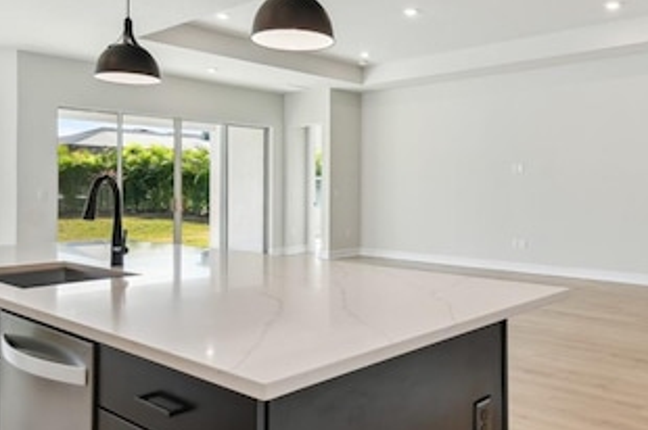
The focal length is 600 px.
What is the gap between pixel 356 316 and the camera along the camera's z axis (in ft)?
4.88

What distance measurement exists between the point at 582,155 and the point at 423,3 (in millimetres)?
3120

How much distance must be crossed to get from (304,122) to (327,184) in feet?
3.86

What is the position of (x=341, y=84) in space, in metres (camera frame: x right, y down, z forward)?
(0.30, -1.99, 8.97)

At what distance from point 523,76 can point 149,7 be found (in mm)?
4889

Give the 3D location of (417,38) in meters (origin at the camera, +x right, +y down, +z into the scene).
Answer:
(1.16, -2.18, 7.17)

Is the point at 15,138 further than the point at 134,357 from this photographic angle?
Yes

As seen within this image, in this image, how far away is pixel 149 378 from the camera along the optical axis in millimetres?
1327

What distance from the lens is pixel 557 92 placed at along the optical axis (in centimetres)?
751

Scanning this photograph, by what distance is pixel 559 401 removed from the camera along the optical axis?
3.30m

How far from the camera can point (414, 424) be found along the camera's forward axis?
1.40 m

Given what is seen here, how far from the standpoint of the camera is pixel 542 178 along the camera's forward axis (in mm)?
7741

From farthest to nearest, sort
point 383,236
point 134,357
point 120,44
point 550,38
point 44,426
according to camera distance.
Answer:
point 383,236
point 550,38
point 120,44
point 44,426
point 134,357

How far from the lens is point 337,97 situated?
9613mm

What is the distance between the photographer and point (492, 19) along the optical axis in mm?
6245

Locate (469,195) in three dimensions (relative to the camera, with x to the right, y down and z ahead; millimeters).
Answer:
(2166, -302, 8620)

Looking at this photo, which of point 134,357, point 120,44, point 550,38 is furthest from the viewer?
point 550,38

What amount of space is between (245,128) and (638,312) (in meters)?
6.57

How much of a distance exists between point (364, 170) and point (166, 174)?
10.5 ft

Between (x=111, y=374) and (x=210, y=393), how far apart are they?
0.37 meters

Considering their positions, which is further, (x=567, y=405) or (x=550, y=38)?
(x=550, y=38)

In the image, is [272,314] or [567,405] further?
[567,405]

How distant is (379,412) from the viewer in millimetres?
1314
